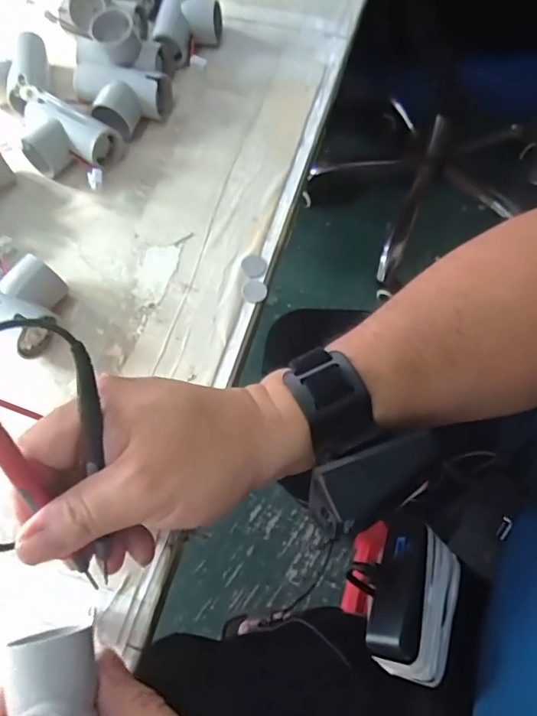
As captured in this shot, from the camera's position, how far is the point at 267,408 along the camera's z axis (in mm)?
257

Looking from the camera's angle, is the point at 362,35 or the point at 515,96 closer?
the point at 362,35

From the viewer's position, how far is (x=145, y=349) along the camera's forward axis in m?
0.351

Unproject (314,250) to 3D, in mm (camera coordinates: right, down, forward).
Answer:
(113, -267, 1298)

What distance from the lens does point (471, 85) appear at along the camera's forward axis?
2.761 feet

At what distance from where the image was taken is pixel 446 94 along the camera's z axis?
2.906 feet

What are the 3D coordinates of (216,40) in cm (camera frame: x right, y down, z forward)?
(-4.8, -29.6, 48.8)

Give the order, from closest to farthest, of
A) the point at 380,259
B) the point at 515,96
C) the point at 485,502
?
the point at 485,502 < the point at 515,96 < the point at 380,259

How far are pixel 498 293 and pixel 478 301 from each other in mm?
11

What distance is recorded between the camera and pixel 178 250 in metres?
0.386

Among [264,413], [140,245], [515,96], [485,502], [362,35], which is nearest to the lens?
[264,413]

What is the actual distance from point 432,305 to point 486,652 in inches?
7.48

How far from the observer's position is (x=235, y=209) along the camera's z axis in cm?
40.1

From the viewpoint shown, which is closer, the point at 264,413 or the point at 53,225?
the point at 264,413

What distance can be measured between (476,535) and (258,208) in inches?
10.87

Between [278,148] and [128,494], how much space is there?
320 mm

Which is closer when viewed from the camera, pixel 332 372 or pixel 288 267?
pixel 332 372

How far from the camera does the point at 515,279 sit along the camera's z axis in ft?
0.896

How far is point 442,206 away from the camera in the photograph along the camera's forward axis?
1295 mm

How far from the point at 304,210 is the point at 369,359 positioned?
3.790ft

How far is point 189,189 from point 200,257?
0.223ft

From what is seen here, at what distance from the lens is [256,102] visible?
45.5cm

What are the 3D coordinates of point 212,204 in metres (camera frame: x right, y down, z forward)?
(-0.043, -0.117, 0.399)
